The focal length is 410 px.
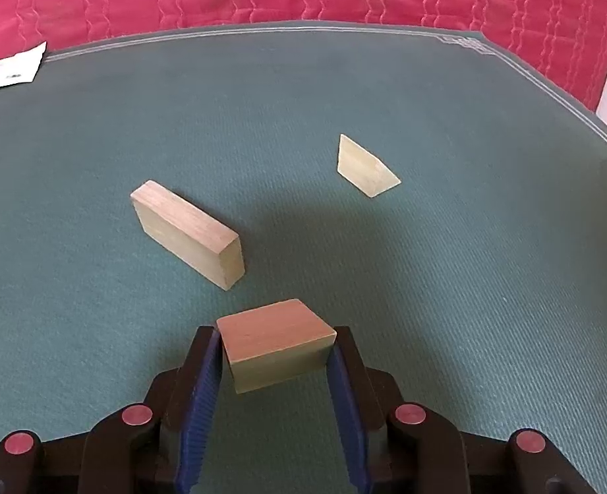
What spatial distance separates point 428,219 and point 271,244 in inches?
3.55

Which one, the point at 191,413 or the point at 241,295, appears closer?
the point at 191,413

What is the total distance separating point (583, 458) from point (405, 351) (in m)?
0.098

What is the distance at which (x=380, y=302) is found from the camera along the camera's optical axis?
180 mm

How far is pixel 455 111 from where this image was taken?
32.5cm

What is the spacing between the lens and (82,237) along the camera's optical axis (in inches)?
7.64

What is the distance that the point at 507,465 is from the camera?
6.9 cm

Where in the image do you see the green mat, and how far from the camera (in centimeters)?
(10, 329), 15.0 centimeters

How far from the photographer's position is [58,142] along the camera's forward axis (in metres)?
0.257

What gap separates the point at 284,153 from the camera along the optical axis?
0.257 metres

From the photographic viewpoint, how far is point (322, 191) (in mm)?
233

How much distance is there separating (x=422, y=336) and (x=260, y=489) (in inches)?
3.64

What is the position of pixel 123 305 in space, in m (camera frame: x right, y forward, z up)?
(-0.080, 0.168, -0.027)

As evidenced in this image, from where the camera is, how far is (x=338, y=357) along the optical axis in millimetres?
108

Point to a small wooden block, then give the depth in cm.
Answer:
[278, 343], 11.3 cm

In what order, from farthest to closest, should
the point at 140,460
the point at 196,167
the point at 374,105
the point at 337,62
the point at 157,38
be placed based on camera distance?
the point at 157,38 → the point at 337,62 → the point at 374,105 → the point at 196,167 → the point at 140,460

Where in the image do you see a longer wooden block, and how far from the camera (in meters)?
(187,233), 0.163 meters

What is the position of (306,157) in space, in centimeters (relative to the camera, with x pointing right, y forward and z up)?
(0.2, 25.6, 5.7)

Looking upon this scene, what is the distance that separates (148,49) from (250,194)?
0.939 feet

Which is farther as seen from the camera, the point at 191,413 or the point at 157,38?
the point at 157,38
